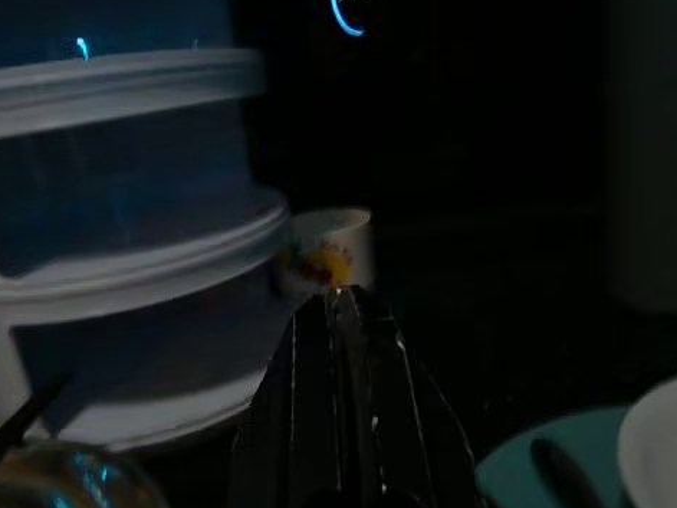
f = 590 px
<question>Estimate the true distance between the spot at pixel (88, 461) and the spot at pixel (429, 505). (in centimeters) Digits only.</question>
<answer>18.4</answer>
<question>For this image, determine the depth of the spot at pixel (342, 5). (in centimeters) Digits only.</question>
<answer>48.7</answer>
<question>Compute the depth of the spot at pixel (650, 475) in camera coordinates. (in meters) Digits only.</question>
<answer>0.209</answer>
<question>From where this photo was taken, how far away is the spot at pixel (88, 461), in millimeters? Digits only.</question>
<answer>209</answer>
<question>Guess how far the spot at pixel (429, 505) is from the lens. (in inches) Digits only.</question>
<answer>2.5</answer>
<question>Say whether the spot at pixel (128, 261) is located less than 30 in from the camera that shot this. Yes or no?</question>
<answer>yes</answer>
